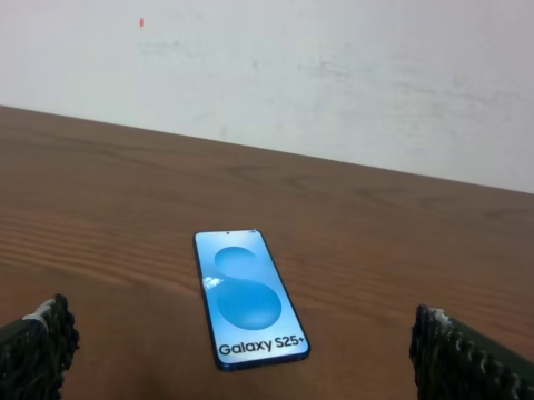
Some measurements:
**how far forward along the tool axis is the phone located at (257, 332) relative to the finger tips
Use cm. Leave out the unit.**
14

